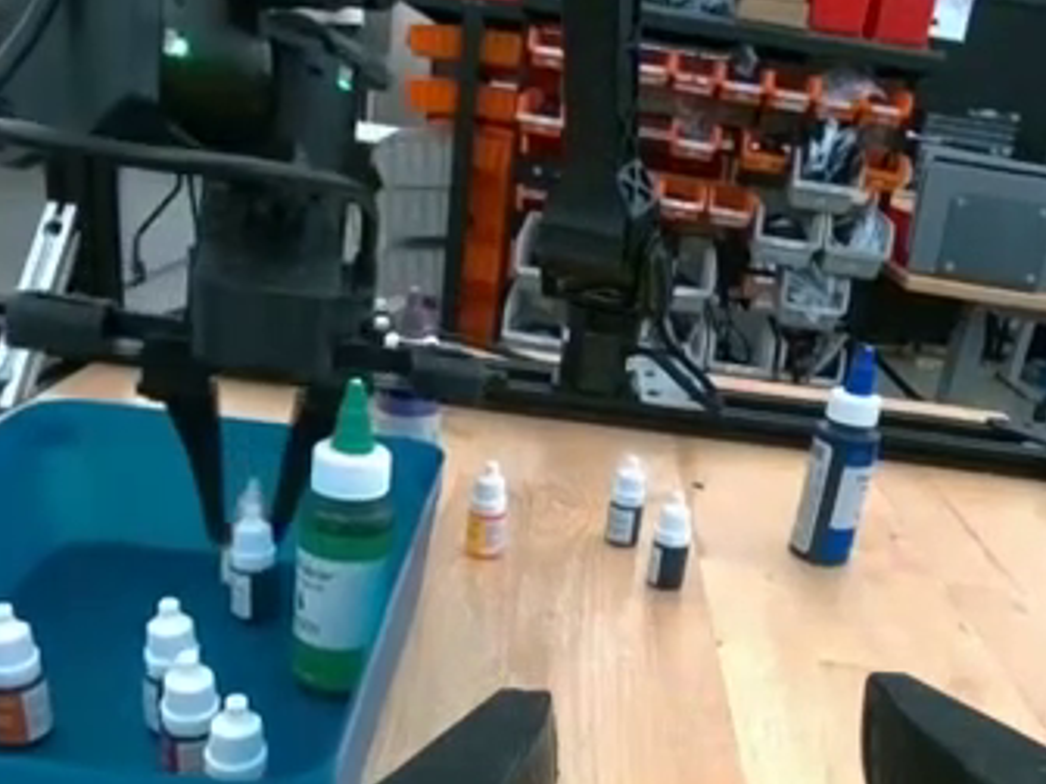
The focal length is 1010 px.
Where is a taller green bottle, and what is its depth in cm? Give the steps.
Location: (343, 508)
Edge pixels: (334, 693), (358, 380)
Apparent size = sqrt((358 - 334)^2 + (693 - 380)^2) = 314 px
True size ≈ 11.4 cm
Distance from the camera = focal length * true size / apparent size = 1010 * 11.4 / 314 = 36.7 cm
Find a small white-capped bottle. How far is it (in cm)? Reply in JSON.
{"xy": [10, 661], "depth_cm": 31.1}
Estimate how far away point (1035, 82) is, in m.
3.509
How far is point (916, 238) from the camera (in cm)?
217.6
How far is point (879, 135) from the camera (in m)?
2.145
